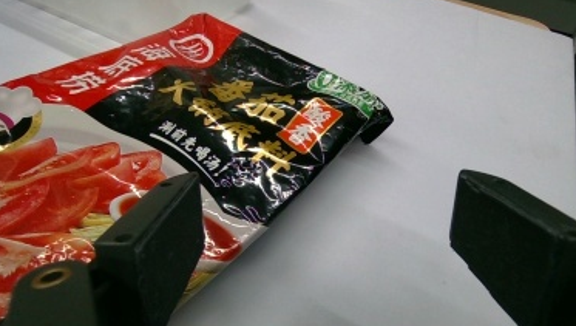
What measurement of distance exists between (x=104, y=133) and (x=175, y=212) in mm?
90

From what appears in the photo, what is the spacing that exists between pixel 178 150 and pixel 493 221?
0.376ft

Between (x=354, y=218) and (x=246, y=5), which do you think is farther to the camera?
(x=246, y=5)

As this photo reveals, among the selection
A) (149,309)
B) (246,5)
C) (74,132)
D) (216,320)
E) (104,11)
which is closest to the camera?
(149,309)

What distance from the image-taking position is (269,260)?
0.142m

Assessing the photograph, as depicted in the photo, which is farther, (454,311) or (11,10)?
(11,10)

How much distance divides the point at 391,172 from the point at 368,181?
0.016 m

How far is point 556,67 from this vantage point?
275 millimetres

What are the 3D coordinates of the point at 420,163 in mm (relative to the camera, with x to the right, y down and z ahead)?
(75, 0, 187)

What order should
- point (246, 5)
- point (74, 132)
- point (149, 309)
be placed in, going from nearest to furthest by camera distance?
1. point (149, 309)
2. point (74, 132)
3. point (246, 5)

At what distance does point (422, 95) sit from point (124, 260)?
0.221m

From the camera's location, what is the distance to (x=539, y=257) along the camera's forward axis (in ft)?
0.209

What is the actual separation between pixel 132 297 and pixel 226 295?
0.072 metres

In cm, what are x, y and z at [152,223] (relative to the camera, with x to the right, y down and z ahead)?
(-2.8, 1.3, 7.0)

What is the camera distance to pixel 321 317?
12.7 cm

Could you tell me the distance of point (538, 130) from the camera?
0.704 ft

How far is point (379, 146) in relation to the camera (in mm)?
194

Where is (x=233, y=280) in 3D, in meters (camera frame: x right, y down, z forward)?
(-0.022, 0.047, 0.135)

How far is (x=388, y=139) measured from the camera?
198 mm

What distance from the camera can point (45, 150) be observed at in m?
0.138

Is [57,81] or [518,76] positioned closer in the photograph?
[57,81]

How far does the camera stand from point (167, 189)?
85 millimetres
